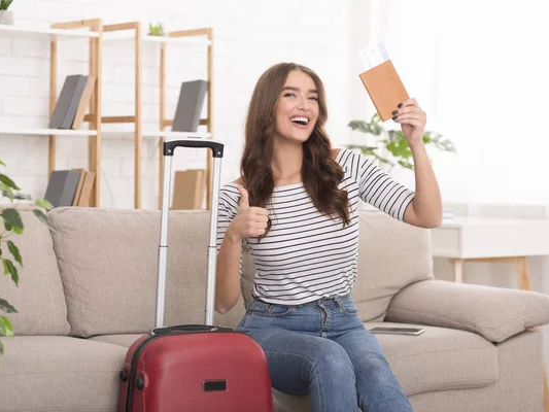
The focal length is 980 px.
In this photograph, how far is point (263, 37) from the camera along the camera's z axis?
16.8 feet

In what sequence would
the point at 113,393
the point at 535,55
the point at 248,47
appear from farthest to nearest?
the point at 248,47, the point at 535,55, the point at 113,393

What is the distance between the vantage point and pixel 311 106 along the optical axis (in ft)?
8.50

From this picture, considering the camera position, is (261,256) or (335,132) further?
(335,132)

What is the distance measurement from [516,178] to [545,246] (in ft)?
1.50

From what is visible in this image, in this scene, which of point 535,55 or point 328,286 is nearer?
point 328,286

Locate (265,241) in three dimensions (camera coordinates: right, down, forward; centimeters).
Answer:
(-2, 9, 250)

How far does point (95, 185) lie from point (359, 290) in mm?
1578

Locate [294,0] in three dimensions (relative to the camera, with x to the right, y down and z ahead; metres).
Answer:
(0.10, -1.09, 5.21)

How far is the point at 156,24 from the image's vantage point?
4621mm

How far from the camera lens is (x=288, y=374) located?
90.4 inches

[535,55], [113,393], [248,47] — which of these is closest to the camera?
[113,393]

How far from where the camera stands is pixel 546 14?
418cm

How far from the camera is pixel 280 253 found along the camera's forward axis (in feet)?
8.18

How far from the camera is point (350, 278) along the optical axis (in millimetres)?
2584

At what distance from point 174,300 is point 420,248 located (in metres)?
0.94

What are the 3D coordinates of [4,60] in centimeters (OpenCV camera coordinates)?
(-120, -65, 436)

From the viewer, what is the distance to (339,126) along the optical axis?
17.4 feet

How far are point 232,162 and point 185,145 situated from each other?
262 centimetres

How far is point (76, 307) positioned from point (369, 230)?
104 cm

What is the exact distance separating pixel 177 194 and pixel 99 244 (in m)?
1.87

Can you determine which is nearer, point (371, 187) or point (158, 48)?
point (371, 187)

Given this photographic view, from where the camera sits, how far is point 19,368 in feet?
7.38
